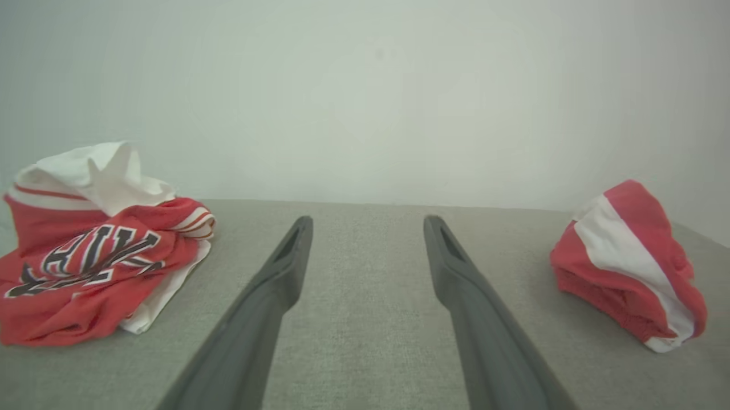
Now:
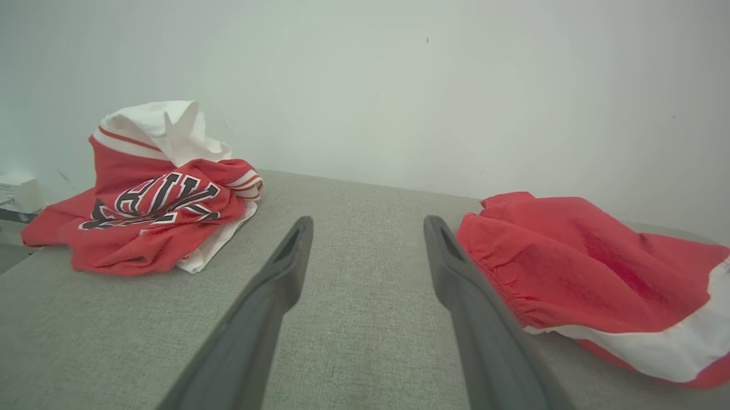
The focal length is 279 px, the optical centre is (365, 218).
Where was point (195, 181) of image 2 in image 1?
[130, 232]
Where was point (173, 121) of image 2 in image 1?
[100, 167]
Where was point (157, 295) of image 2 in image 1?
[97, 364]
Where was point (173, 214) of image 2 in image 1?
[108, 271]
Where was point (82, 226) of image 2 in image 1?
[9, 294]
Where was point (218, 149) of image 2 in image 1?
[157, 190]
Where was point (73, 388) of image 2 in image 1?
out of view
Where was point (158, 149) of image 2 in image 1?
[86, 199]
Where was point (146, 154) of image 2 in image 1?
[72, 207]
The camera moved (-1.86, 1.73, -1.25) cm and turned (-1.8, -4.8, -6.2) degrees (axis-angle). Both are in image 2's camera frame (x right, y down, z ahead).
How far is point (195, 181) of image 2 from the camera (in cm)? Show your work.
Match in image 1: (130, 232)
Lens distortion: too large to triangulate
Estimated depth: about 24.9 cm
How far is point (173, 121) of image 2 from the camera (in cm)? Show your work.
Match in image 1: (100, 167)
Lens distortion: too large to triangulate
Estimated depth: about 26.0 cm
